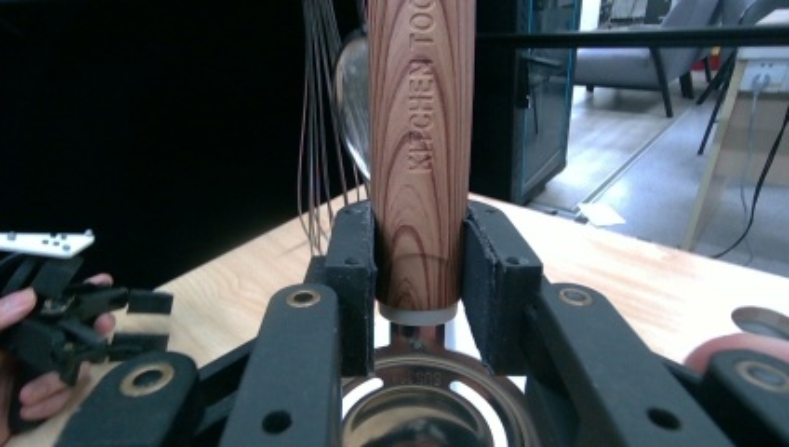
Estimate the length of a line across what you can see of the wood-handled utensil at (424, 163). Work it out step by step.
Real size: about 2.3 cm
Endpoints: (371, 163), (469, 163)
Size in the image = 469 - 371 = 98 px
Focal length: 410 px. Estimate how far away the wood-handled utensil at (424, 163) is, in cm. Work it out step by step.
Depth = focal length * real size / size in the image = 410 * 2.3 / 98 = 9.6 cm
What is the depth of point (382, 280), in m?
0.10
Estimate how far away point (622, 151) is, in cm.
234.1
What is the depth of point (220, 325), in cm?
43.2
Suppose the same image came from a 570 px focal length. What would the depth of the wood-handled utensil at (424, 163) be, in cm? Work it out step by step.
Depth = focal length * real size / size in the image = 570 * 2.3 / 98 = 13.4 cm
